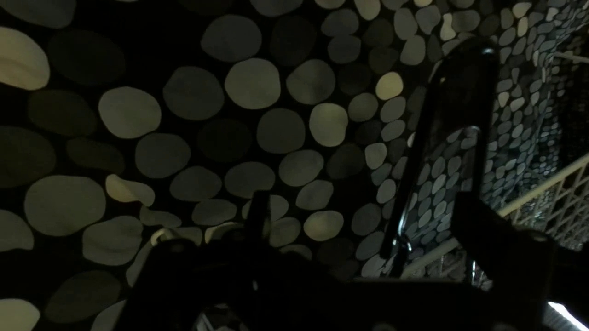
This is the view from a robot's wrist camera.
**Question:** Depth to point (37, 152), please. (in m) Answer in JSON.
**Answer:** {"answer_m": 0.232}

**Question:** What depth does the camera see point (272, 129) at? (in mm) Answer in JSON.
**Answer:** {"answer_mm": 294}

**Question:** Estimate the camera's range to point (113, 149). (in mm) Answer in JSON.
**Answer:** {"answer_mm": 250}

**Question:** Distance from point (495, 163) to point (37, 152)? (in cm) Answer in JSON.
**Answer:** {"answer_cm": 53.7}

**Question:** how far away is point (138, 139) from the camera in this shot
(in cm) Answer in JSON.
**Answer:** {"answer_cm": 25.4}

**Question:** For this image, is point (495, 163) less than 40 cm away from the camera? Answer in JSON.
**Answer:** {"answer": false}

